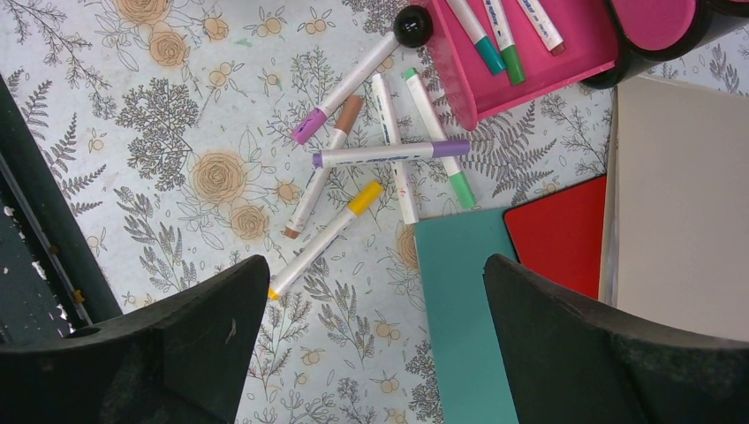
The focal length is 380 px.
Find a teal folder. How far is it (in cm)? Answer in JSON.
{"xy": [458, 238], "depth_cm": 32.0}
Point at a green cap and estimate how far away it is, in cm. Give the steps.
Location: (458, 181)
Edge pixels: (455, 174), (470, 206)
Apparent size = sqrt((470 - 455)^2 + (206 - 174)^2) = 35 px
Real size: about 3.0 cm
Depth = focal length * real size / apparent size = 380 * 3.0 / 35 = 32.6 cm
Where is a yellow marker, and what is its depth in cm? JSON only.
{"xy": [367, 196], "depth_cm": 30.3}
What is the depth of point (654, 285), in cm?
30.2
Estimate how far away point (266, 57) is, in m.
0.301
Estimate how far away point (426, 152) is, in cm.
29.5
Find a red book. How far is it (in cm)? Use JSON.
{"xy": [555, 224], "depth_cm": 32.4}
